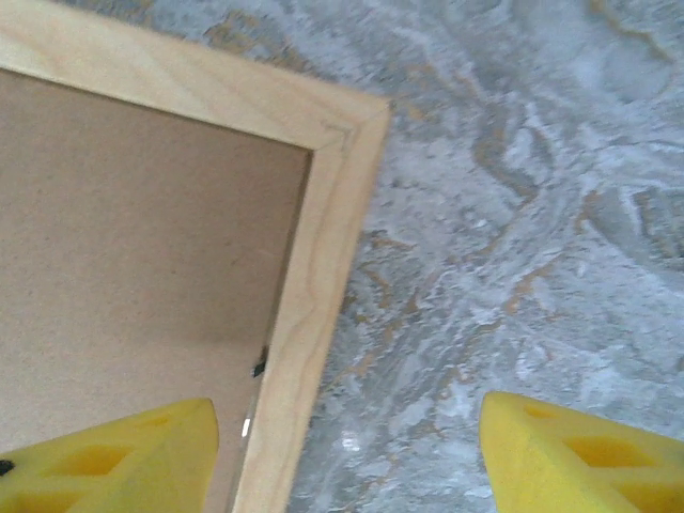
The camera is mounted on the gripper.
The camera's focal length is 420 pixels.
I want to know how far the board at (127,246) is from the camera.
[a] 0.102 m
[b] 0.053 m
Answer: a
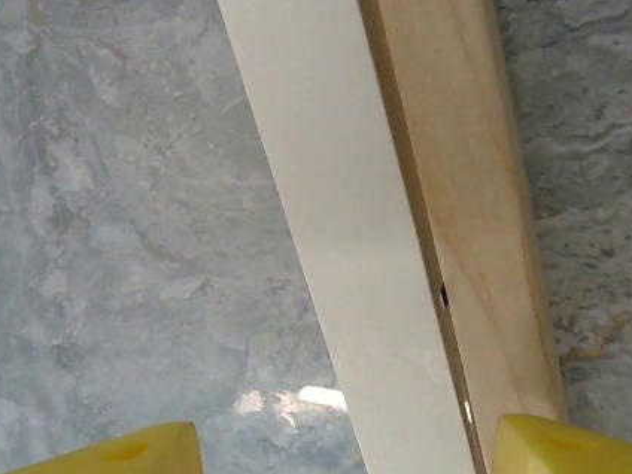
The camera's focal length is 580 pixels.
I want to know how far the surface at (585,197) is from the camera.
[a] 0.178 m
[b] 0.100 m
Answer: b
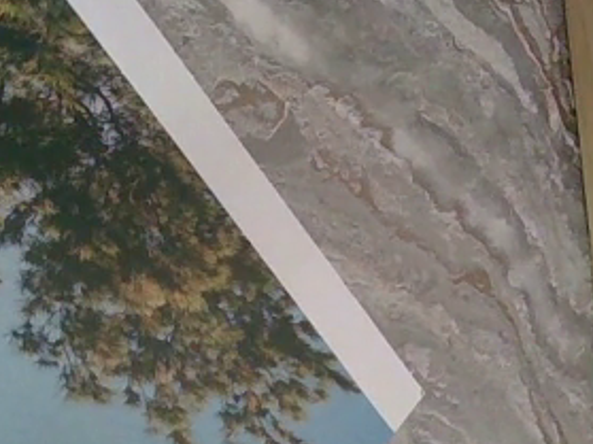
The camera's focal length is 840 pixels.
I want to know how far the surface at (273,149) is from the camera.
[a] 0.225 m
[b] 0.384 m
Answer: a
